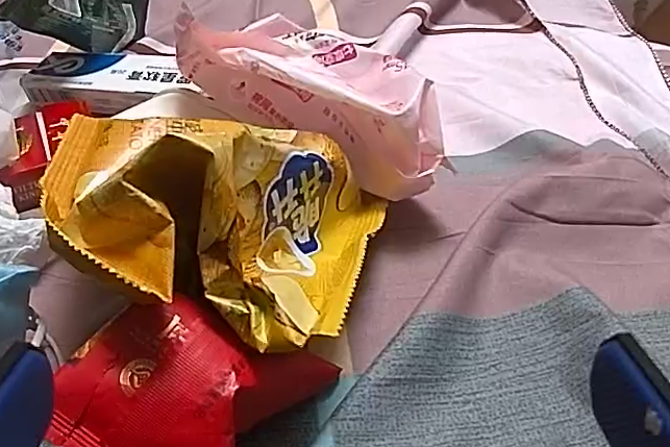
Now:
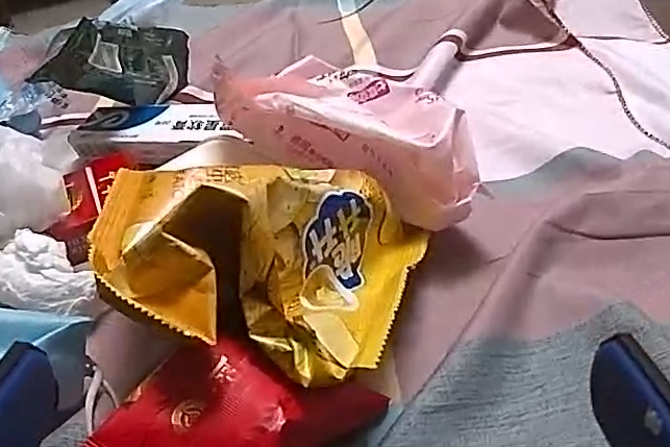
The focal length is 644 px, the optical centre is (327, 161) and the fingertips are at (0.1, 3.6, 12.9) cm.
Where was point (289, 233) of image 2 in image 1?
[252, 191]
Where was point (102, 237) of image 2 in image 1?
[54, 183]
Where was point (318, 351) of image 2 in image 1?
[276, 315]
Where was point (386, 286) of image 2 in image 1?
[344, 253]
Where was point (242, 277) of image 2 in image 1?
[201, 234]
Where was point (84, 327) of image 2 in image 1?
[29, 277]
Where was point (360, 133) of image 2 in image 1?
[324, 96]
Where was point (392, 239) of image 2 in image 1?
[349, 206]
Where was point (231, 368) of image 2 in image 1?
[184, 328]
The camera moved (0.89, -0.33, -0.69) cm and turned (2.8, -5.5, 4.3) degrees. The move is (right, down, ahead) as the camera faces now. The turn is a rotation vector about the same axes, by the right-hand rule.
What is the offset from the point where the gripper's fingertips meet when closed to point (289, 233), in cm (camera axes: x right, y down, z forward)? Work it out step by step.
Match in image 1: (252, 191)
Lens distortion: small
Without the rotation = (252, 191) rotated by (-2.8, 5.5, -4.3) degrees = (318, 226)
Parallax in x = 318 − 289 = 29 px
Pixels from centre = 318 − 327 = -9 px
Depth = (focal length × move right − pixels from centre × move ahead) ÷ parallax = (644 × 0.89 − (-9) × (-0.69)) ÷ 29 = (573.16 − 6.21) ÷ 29 = 566.95 ÷ 29 = 19.6 cm
Right of the camera = (x − centre x) × depth ÷ focal length = (289 − 327) × 19.6 ÷ 644 = -1.2 cm
Down from the camera = (y − centre y) × depth ÷ focal length = (233 − 161) × 19.6 ÷ 644 = 2.2 cm
Offset = (right, down, depth) − fingertips = (-1.2, 2.2, 19.6) − (0.1, 3.6, 12.9) = (-1.3, -1.4, 6.7) cm
Is that point where the fingertips would close? no
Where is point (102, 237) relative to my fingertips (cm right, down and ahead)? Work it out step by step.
Match in image 1: (54, 183)
Lens distortion: too large to triangulate
Depth by eye ≈ 22.4 cm
Right of the camera ≈ -8.2 cm
Down from the camera ≈ 2.8 cm
Offset = (right, down, depth) − fingertips = (-8.2, 2.8, 22.4) − (0.1, 3.6, 12.9) = (-8.3, -0.8, 9.5) cm
Is that point where the fingertips would close? no
